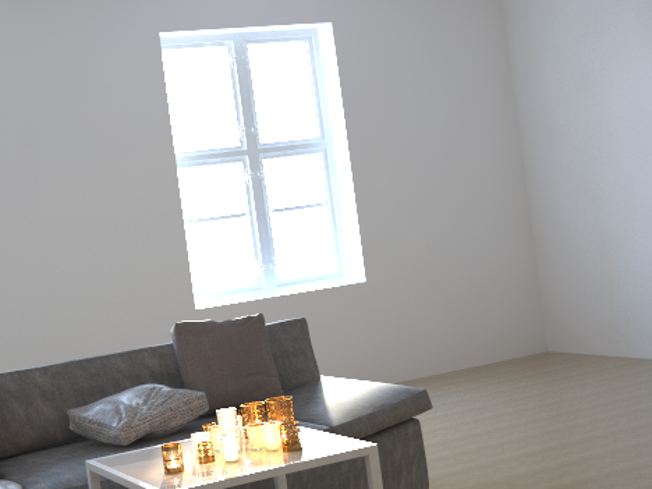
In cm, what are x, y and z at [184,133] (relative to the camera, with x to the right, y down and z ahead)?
(-90, -71, 783)

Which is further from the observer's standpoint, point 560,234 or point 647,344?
point 560,234

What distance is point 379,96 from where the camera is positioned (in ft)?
26.9

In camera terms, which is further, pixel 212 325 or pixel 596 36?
pixel 596 36

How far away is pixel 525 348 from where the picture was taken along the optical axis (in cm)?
866

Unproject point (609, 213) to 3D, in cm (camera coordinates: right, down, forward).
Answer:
(182, -20, 798)

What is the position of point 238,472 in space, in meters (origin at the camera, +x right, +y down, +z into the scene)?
(-0.24, 0.64, 3.47)

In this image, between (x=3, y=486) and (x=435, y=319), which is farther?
(x=435, y=319)

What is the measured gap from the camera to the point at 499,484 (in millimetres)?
5079

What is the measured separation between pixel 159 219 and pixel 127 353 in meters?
2.52

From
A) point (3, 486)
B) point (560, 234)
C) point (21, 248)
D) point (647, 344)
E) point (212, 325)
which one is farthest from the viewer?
point (560, 234)

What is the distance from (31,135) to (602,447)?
3.68 metres

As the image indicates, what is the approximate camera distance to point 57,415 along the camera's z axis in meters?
4.79

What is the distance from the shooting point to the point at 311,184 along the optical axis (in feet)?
27.0

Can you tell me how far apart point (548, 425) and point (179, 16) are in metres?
3.36

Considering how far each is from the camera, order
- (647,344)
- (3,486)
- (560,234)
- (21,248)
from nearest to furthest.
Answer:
(3,486), (21,248), (647,344), (560,234)

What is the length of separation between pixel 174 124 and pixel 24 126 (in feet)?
3.46

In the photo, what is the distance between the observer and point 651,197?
7.62 metres

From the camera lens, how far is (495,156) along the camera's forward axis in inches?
339

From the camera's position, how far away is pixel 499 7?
866 centimetres

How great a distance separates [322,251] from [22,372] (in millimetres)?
3640

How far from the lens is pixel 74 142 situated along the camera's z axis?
724cm

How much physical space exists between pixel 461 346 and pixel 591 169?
147 centimetres
